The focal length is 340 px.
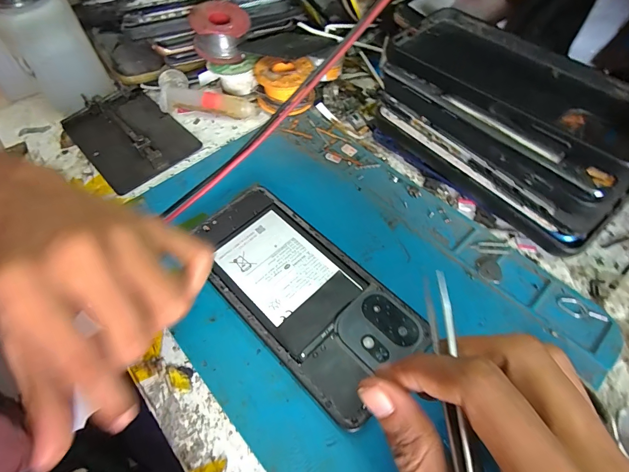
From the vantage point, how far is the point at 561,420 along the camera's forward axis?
0.109 metres

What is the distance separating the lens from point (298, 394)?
18.6 cm

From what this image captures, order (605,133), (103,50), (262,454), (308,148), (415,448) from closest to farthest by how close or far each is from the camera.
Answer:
1. (415,448)
2. (262,454)
3. (605,133)
4. (308,148)
5. (103,50)

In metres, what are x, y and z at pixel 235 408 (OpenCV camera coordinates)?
(-0.043, 0.093, 0.184)

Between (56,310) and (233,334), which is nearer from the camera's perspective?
(56,310)

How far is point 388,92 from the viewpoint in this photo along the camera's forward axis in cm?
24.7

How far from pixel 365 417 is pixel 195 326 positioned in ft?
0.361

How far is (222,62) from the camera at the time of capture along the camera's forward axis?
12.52 inches

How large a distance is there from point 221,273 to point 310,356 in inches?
3.02

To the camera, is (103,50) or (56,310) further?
(103,50)

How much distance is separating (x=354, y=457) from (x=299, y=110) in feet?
0.879

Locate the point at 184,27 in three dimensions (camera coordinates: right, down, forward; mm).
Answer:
(-123, -198, 324)

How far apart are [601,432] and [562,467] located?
26 millimetres

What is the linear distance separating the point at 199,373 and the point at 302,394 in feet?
0.194

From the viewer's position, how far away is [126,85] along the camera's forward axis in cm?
33.1

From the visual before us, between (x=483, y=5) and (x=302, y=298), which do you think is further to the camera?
(x=483, y=5)

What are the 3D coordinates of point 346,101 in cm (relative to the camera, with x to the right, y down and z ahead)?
(3.0, -12.7, 32.1)

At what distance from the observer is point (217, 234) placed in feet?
0.773

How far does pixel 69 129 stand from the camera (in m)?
0.312

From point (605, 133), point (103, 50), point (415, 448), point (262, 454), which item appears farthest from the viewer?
point (103, 50)

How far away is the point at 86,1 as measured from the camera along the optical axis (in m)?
0.357

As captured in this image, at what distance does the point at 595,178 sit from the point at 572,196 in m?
0.013

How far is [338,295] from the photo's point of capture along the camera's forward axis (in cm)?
20.8
